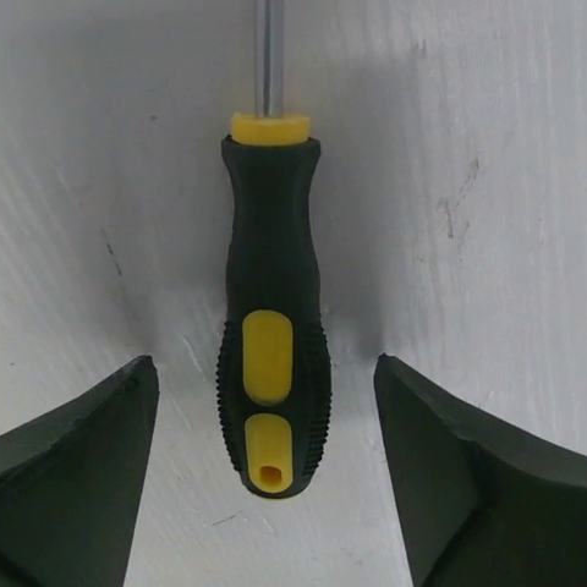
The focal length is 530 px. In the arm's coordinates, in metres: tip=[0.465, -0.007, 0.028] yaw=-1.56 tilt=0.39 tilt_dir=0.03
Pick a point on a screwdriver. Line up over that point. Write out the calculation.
Screwdriver: at (272, 330)
Going straight down, the gripper lands at: (267, 361)
Gap right in the picture ~ 0.001 m
Gap up in the picture ~ 0.023 m
Picture right, in the arm's axes = (cos(yaw), sin(yaw)) = (cos(-1.56), sin(-1.56)) = (0.011, -1.000)
Picture up, in the arm's axes = (-sin(yaw), cos(yaw)) = (1.000, 0.011)
Move = gap right * picture right + gap up * picture up = 0.001 * (0.011, -1.000) + 0.023 * (1.000, 0.011) = (0.023, -0.001) m
Goal = tip + move = (0.465, -0.007) + (0.023, -0.001) = (0.488, -0.008) m
Distance to move = sqrt(0.023**2 + (-0.001)**2) = 0.023 m
Lined up before moving (within 0.02 m)? 0.023 >= 0.02, so no
